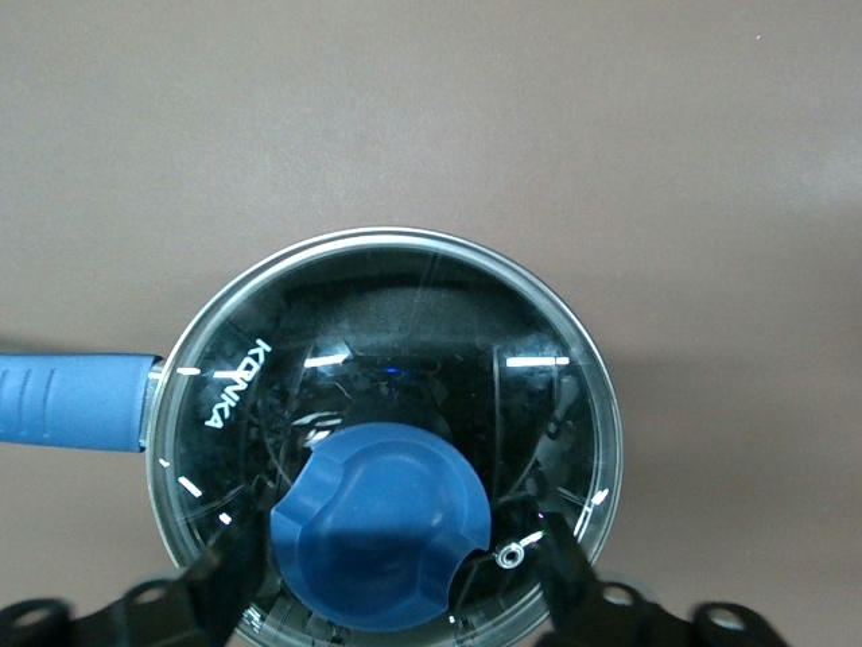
Would the centre of the photo get closer to the handle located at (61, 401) if the handle were nudged slightly rightward?
Yes.

If the handle started tipping sideways toward the lid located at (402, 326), which side of the handle, left or right as the camera sees it, would need a brace?
Right.

